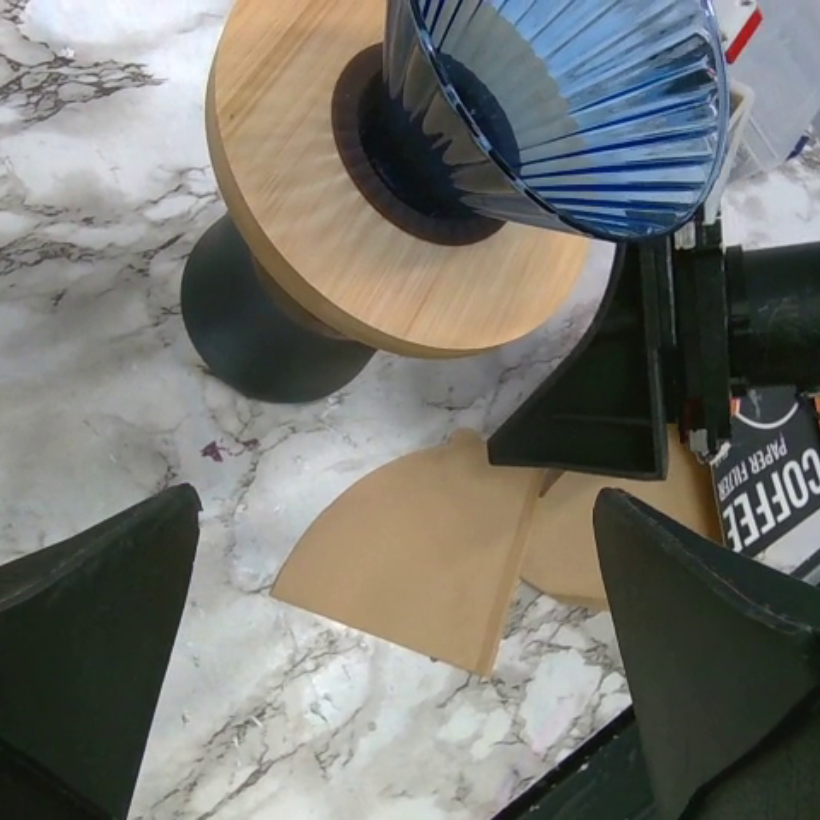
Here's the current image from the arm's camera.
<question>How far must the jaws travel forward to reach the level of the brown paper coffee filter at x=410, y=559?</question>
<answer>2.9 inches</answer>
